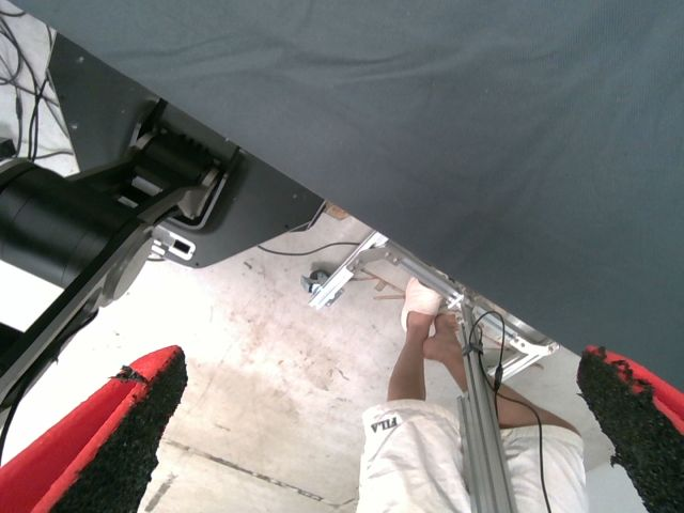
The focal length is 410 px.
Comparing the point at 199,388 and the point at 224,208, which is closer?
the point at 224,208

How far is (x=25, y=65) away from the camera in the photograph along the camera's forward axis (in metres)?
0.973

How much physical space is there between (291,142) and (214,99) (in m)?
0.050

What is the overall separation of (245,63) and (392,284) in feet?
3.673

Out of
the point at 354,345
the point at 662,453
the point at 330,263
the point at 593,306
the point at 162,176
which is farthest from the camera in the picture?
the point at 354,345

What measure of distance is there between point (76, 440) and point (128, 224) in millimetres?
521

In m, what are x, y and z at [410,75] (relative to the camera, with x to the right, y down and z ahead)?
(0.034, -0.095, 0.222)

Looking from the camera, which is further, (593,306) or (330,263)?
(330,263)

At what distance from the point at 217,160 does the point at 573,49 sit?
0.797 metres

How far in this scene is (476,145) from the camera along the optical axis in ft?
0.788

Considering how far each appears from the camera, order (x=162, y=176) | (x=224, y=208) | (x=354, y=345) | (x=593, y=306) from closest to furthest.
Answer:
(x=593, y=306) < (x=162, y=176) < (x=224, y=208) < (x=354, y=345)

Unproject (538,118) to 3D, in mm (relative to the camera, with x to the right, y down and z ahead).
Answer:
(106, -74, 228)

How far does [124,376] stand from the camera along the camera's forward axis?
78 millimetres

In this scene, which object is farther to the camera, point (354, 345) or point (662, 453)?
point (354, 345)

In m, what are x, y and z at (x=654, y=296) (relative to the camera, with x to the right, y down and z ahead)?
(0.219, 0.033, 0.290)

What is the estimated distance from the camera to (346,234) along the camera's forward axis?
1216 millimetres

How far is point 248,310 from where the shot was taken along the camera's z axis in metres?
1.328

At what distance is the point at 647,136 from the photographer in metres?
0.230

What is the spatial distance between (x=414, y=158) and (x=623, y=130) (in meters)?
0.118

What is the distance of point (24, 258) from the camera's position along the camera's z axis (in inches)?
18.88

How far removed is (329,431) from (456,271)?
1.529m

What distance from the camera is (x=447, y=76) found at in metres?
0.220

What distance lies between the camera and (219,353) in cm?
141.1
